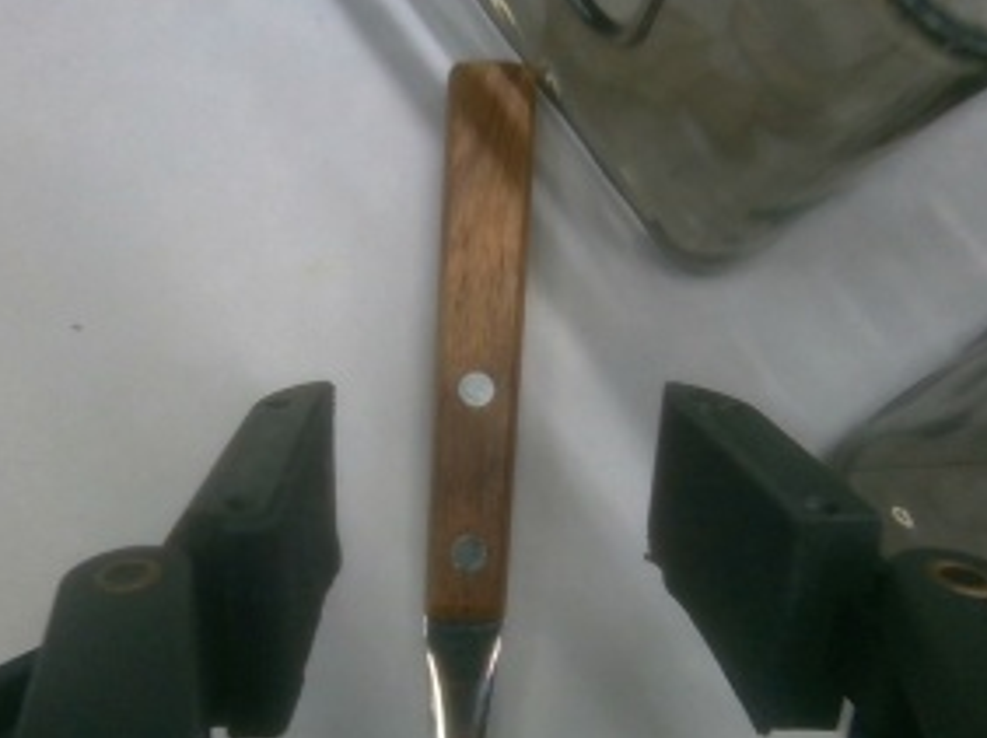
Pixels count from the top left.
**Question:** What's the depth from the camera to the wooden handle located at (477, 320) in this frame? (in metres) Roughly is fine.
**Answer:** The wooden handle located at (477, 320) sits about 0.13 m away.

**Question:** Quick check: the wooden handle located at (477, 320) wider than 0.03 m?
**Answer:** no

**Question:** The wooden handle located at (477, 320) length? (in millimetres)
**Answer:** It measures roughly 99 mm.

